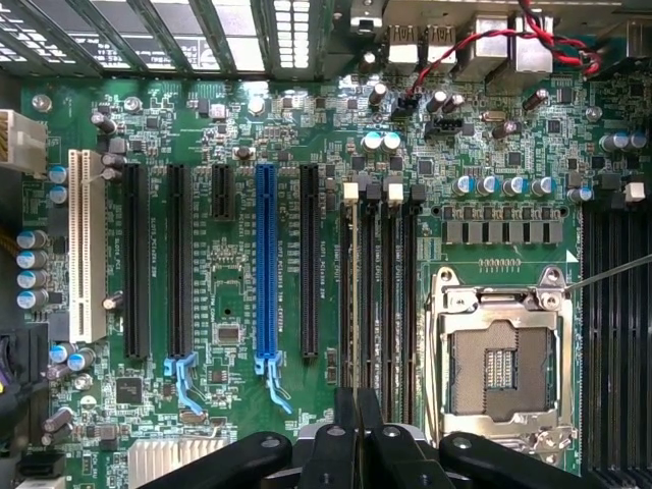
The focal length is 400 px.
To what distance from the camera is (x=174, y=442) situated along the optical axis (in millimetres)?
190

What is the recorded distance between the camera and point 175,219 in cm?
19.1

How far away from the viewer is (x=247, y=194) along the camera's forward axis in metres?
0.195

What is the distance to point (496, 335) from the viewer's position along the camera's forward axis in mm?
200

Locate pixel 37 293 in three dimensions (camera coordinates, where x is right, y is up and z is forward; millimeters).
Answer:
(-134, -21, 184)

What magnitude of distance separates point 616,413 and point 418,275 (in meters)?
0.126

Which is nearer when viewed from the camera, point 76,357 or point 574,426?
point 76,357

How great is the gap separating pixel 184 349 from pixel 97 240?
0.211 ft

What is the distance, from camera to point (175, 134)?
0.193 m

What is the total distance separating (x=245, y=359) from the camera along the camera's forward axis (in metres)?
0.195

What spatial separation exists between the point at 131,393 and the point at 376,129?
0.575 ft

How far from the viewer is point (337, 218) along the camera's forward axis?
197mm

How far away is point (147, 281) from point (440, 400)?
155 mm

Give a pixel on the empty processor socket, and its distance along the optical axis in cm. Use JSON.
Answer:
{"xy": [499, 362], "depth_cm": 20.0}

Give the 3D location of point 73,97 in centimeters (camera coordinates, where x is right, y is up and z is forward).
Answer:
(-12.0, 7.3, 18.9)

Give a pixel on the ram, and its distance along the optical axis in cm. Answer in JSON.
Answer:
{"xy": [354, 295], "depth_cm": 19.1}

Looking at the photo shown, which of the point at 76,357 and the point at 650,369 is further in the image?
the point at 650,369

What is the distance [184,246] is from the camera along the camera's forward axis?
0.630ft
